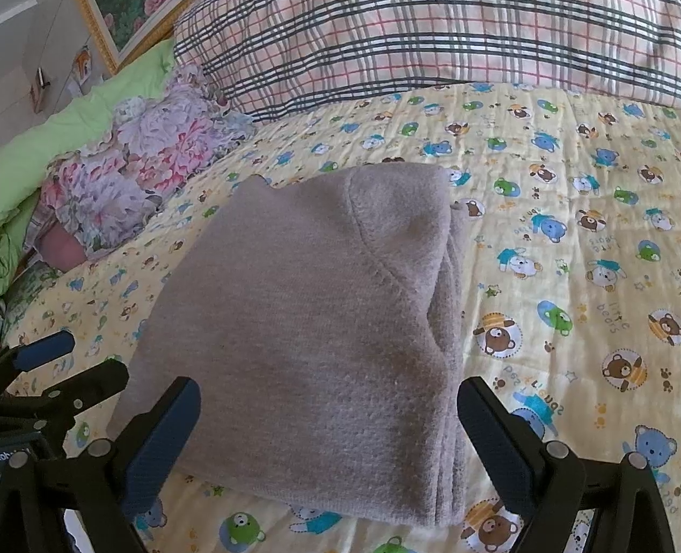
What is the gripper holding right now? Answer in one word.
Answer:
Nothing
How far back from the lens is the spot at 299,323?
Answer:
6.5in.
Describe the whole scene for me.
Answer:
A folded grey piece of soft fabric, which looks like a garment, lies on a bed with a pale yellow sheet printed with cartoon animals. Behind it are checked fabric, a flowery cushion and light green cloth, with part of a framed picture at the upper left. Black gripper parts with dark blue pads show at the lower left and lower right.
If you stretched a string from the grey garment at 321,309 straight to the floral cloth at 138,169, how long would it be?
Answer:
21.5in.
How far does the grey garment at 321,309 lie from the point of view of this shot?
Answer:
6.5in.
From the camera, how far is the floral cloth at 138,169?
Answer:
20.0in.
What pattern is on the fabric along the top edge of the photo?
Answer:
It has a plaid check of dark and pinkish-red lines on a pale background.
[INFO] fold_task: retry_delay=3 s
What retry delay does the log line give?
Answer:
The retry delay is 3 s.
